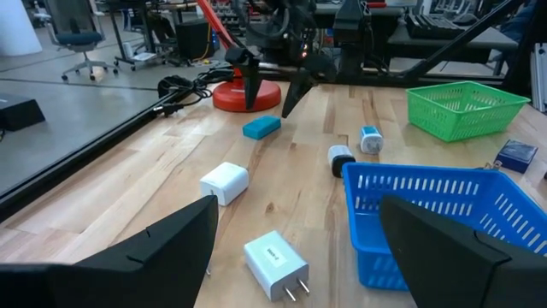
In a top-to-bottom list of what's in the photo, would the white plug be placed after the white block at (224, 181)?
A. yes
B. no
A
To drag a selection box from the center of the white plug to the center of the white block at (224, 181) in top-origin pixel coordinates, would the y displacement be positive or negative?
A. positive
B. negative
B
